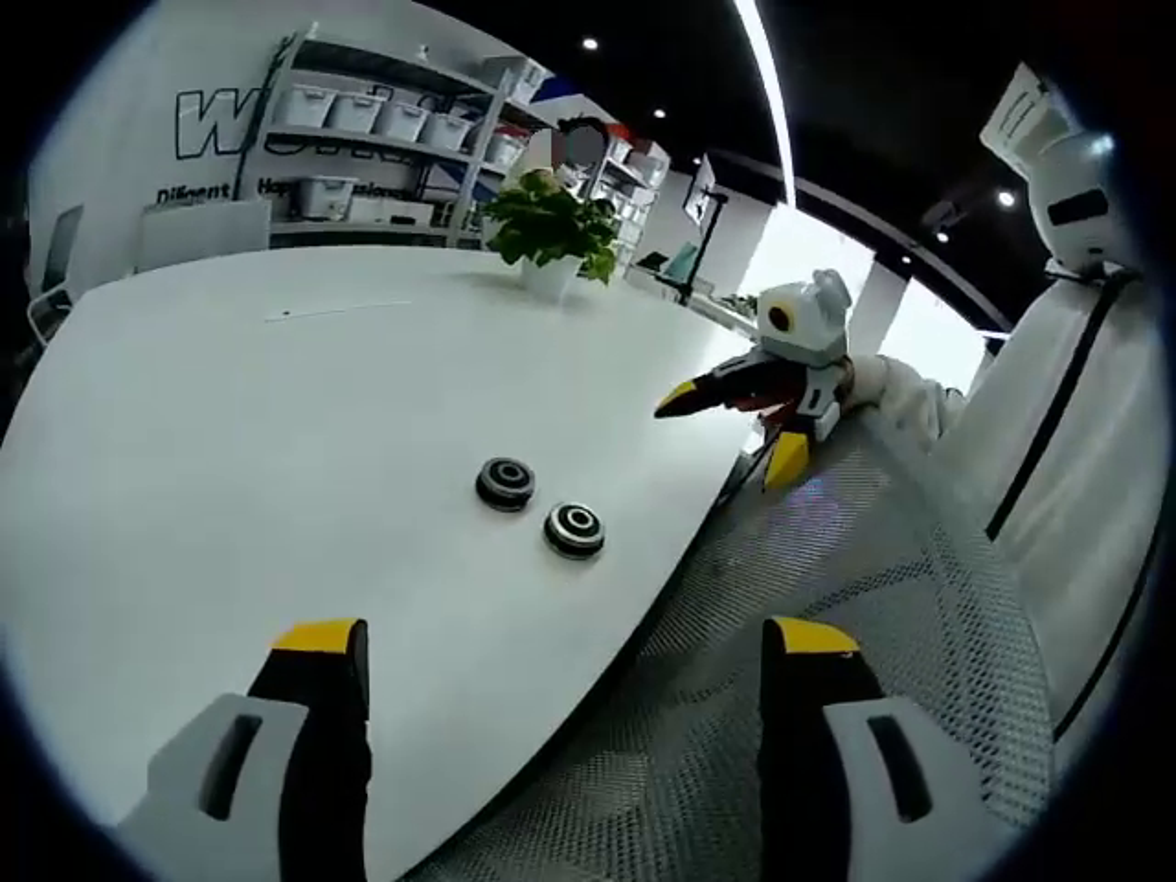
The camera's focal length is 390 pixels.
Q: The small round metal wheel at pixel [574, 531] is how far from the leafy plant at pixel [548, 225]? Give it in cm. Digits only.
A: 80.4
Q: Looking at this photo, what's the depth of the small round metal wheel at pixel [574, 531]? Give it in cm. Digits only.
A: 26.6
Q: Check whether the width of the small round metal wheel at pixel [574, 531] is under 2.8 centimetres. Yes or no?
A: No
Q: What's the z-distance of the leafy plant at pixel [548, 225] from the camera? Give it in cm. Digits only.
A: 81.2
